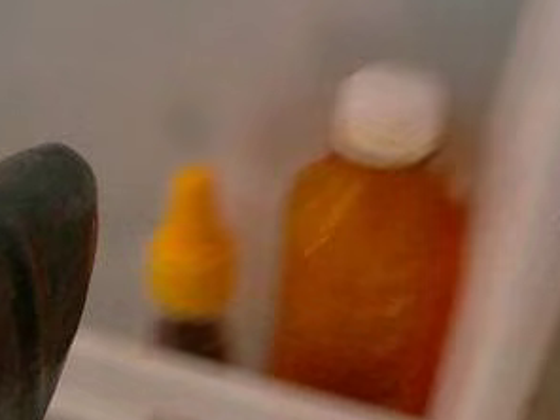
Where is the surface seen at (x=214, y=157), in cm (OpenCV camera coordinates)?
(-2.4, -2.0, 28.2)

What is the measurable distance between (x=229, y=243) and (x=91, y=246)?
0.173 meters

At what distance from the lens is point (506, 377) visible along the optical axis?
0.228 meters

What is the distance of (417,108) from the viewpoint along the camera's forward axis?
21.9 centimetres

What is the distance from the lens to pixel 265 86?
261mm

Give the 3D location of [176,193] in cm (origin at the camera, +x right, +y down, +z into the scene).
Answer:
(-3.5, -0.6, 26.2)

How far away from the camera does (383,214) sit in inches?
8.97

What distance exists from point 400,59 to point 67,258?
0.176m

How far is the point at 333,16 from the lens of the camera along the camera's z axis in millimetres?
243

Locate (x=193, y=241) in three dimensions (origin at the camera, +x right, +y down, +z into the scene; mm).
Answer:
(-30, 10, 265)

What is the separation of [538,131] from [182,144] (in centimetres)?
13.6

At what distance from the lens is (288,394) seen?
0.811 feet

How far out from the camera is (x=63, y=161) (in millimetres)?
96

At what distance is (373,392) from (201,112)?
112 mm

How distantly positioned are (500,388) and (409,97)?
0.089 metres

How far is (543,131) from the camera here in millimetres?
185

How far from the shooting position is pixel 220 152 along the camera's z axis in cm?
28.0

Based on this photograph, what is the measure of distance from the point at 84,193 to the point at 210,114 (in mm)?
178
